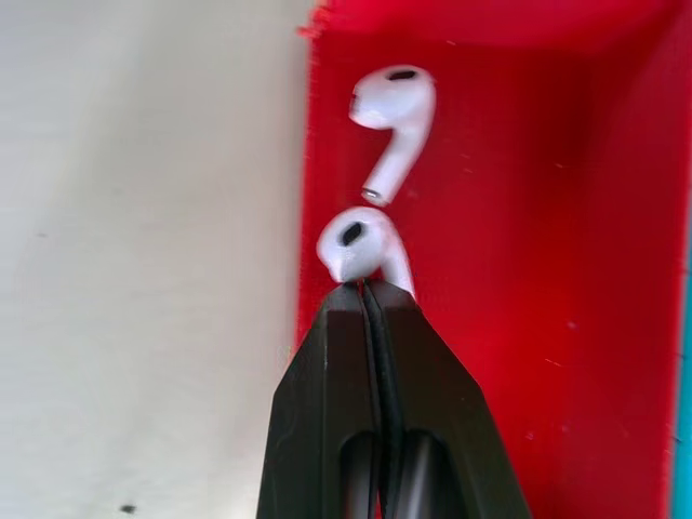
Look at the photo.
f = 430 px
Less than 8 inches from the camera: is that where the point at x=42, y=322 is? Yep
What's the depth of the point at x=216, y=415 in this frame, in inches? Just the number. 4.6
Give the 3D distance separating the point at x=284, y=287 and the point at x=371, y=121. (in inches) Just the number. 1.9
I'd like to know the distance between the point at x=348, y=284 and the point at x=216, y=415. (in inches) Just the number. 2.1
